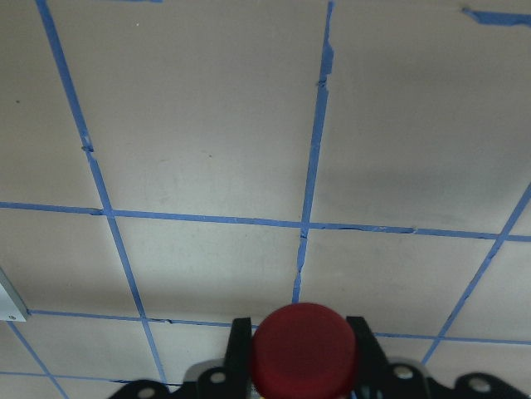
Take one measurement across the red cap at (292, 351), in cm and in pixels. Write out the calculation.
Actual size ≈ 3.5 cm
Endpoints: (251, 351), (356, 351)
Size in pixels = 356 - 251 = 105 px
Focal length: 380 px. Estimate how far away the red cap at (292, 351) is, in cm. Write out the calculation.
Depth = focal length · actual size / size in pixels = 380 · 3.5 / 105 = 12.7 cm
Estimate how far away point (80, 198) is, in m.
0.46
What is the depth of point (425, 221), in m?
0.45
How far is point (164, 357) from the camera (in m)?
0.71
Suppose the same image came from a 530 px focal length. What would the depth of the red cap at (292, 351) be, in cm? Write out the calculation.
Depth = focal length · actual size / size in pixels = 530 · 3.5 / 105 = 17.7 cm
